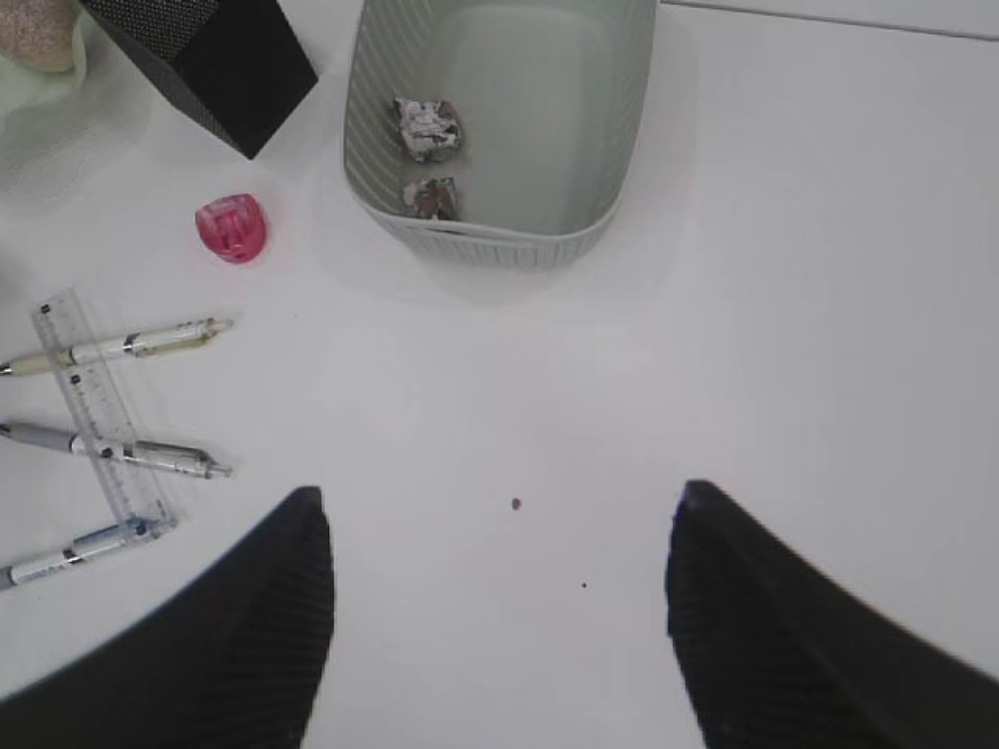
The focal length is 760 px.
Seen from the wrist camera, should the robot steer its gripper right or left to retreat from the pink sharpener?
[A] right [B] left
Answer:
A
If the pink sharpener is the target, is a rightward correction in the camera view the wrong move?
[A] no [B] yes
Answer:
B
